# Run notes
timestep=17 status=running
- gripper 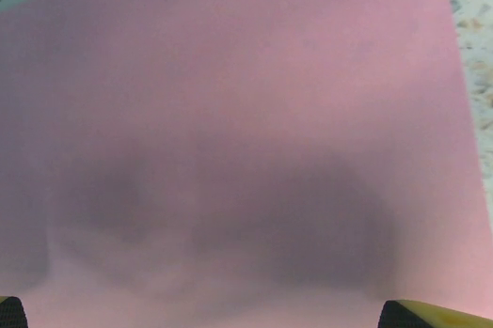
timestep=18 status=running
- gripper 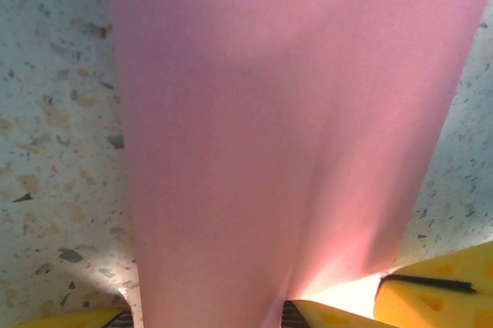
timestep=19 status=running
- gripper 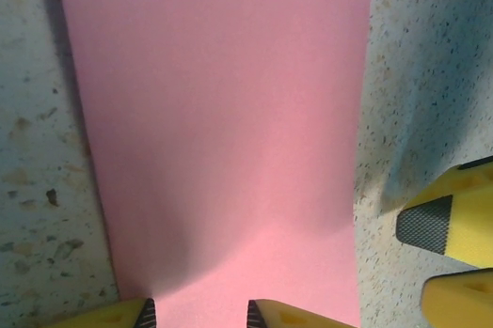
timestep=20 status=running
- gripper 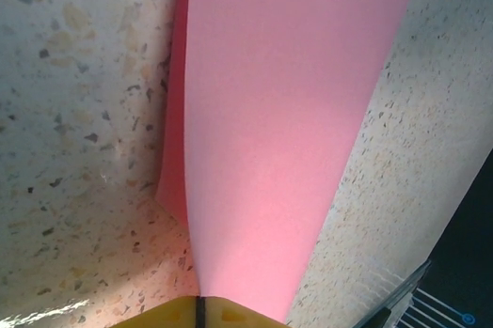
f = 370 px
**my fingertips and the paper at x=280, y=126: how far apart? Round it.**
Approximately 6cm.

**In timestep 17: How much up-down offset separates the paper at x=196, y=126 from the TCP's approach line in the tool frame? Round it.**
4cm up.

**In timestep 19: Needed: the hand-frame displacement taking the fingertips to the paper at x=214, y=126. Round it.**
0cm right, 4cm up, 2cm forward.

